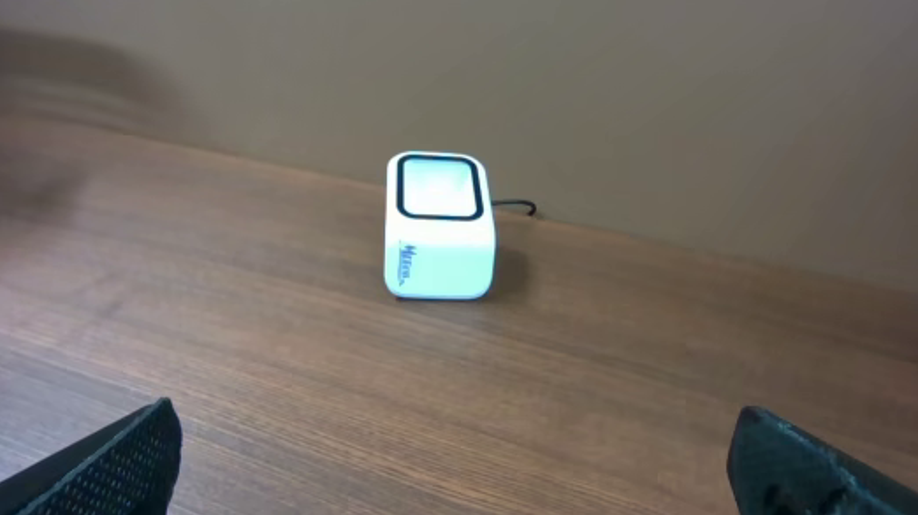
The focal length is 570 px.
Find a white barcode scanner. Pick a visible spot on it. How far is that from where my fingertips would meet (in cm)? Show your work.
Where the fingertips would meet: at (453, 434), depth ≈ 9.5 cm
White barcode scanner: at (438, 264), depth ≈ 45.9 cm
Ahead = object depth - fingertip depth = 45.9 - 9.5 = 36.4 cm
Right of the fingertips ≈ -1.3 cm
Down from the fingertips ≈ -0.3 cm
Distance = √(ahead² + right² + down²) = √(36.4² + (-1.3)² + (-0.3)²) = 36.4 cm
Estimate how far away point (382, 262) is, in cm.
52.0
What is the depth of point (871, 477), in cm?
6.9
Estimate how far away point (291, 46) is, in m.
0.654
